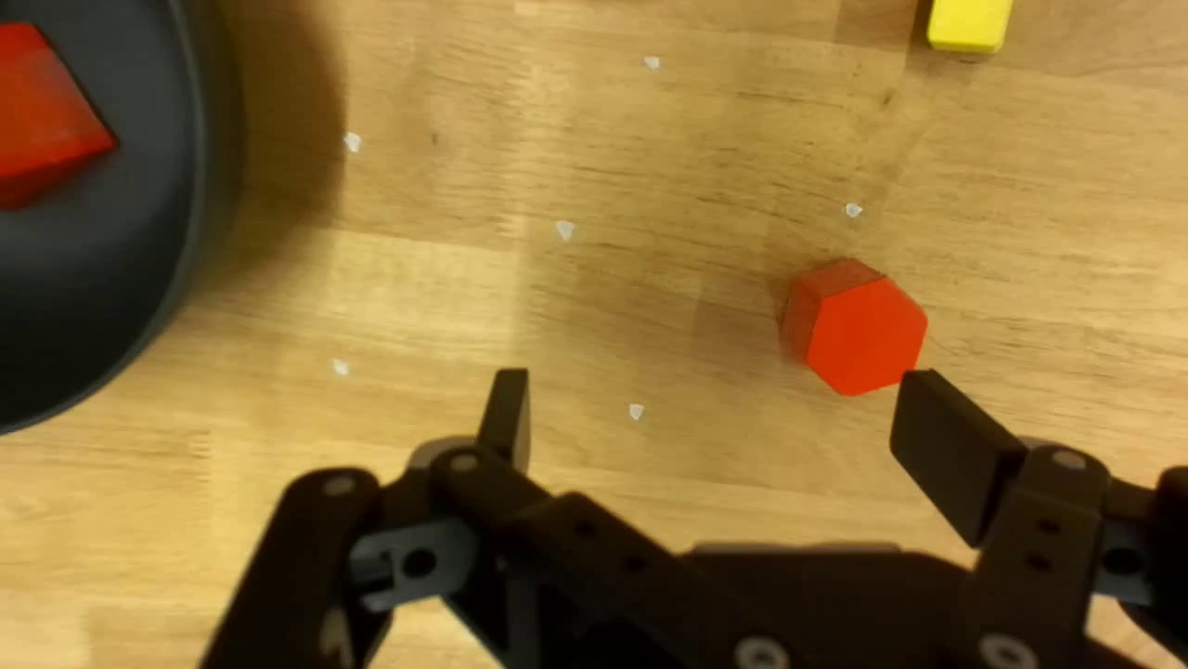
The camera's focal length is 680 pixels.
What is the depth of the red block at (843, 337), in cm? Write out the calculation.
True size ≈ 3.4 cm
Edge pixels: (815, 371), (891, 281)
Size in the image = √((891 - 815)² + (371 - 281)²) = 118 px
Depth = focal length · true size / size in the image = 680 · 3.4 / 118 = 19.6 cm
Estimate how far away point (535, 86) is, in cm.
21.2
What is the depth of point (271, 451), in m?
0.247
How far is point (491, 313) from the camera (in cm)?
23.3
